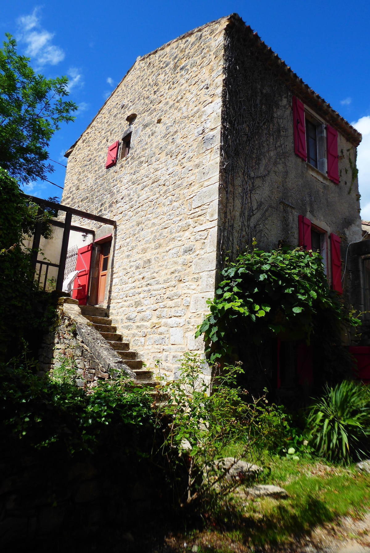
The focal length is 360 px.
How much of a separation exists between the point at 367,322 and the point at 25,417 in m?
7.30

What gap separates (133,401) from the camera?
10.2ft

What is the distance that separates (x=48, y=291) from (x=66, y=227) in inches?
55.5

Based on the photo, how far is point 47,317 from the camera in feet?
20.1

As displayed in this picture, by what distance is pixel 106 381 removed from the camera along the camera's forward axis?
4305mm

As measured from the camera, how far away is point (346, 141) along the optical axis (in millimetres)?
8984

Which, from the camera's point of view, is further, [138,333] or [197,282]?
[138,333]

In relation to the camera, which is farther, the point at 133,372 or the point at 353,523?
the point at 133,372

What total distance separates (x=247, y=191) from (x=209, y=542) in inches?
186

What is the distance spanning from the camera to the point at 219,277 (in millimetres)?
5102

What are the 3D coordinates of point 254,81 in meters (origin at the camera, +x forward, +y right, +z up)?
(6.40, 1.25, 3.52)

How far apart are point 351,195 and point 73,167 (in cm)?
777

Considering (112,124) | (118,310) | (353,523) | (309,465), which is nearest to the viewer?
(353,523)

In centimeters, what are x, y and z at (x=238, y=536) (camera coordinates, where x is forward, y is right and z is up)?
(265, 40, -194)

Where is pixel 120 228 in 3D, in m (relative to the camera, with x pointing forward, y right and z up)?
(7.72, -1.41, 1.03)

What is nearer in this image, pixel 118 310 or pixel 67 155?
pixel 118 310

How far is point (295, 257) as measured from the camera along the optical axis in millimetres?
5340

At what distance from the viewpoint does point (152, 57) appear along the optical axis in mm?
7953

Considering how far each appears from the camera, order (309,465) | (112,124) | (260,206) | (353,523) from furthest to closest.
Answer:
(112,124), (260,206), (309,465), (353,523)

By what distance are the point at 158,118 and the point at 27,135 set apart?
5.37m

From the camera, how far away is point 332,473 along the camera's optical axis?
393 cm

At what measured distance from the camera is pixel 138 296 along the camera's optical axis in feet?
21.8

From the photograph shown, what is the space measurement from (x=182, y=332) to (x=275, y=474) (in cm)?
229
